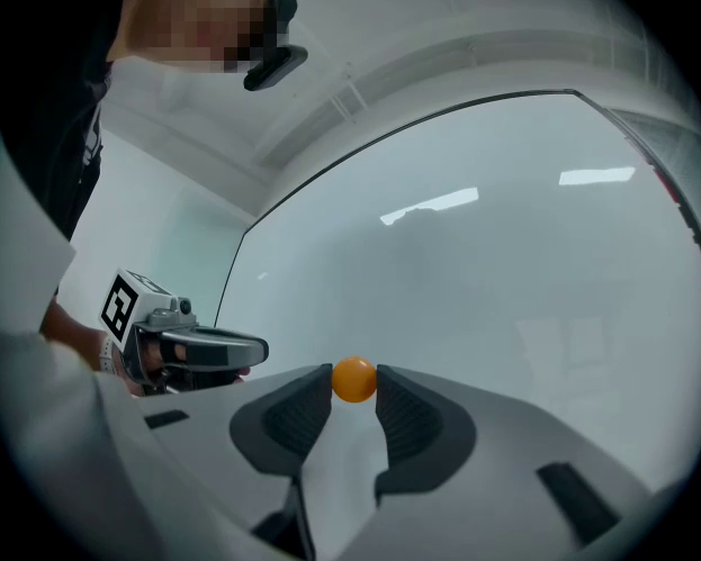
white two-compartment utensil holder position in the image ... not in this picture
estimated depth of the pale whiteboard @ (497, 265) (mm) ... 122
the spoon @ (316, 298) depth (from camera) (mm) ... not in this picture
